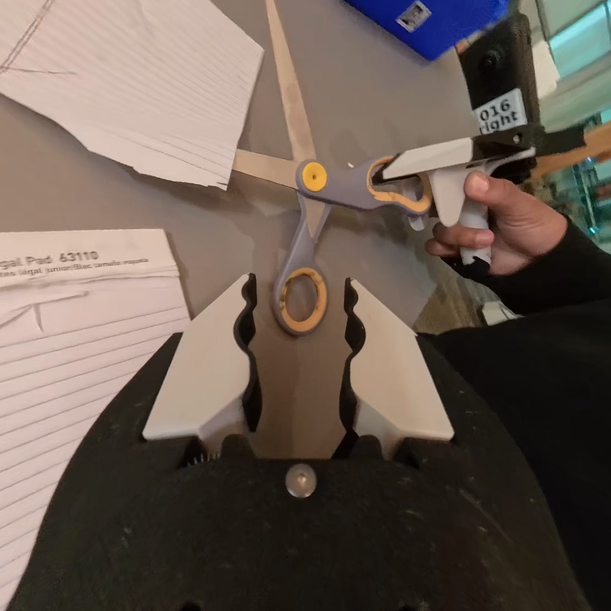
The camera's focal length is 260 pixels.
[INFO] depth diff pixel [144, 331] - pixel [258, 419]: -2 cm
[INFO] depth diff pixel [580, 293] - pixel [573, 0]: -395 cm
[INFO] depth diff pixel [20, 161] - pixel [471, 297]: -273 cm
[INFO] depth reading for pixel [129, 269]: 13 cm
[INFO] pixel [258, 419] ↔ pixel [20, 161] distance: 17 cm
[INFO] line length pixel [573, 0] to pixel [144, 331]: 786 cm
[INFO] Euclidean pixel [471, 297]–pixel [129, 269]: 333 cm
